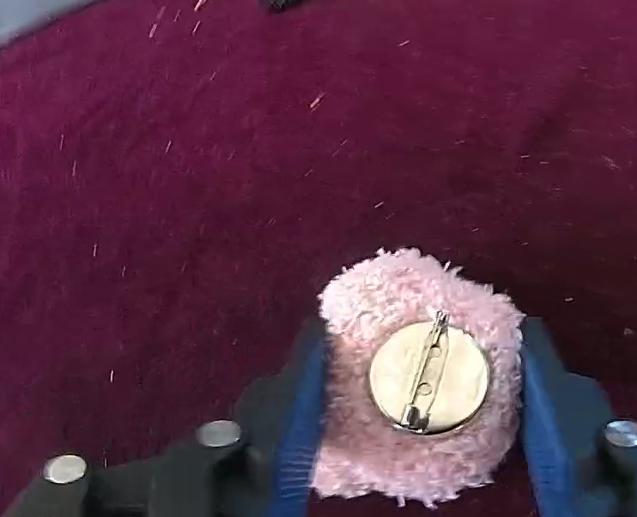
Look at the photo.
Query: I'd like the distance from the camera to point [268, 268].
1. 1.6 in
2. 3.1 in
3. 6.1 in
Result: 3. 6.1 in
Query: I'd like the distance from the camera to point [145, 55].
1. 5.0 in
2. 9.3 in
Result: 2. 9.3 in
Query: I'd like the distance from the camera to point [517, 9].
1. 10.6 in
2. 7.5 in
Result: 2. 7.5 in
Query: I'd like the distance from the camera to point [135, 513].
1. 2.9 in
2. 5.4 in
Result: 1. 2.9 in
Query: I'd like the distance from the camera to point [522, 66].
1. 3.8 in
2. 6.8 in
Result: 2. 6.8 in
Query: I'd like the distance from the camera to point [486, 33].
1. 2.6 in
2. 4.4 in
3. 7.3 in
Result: 3. 7.3 in
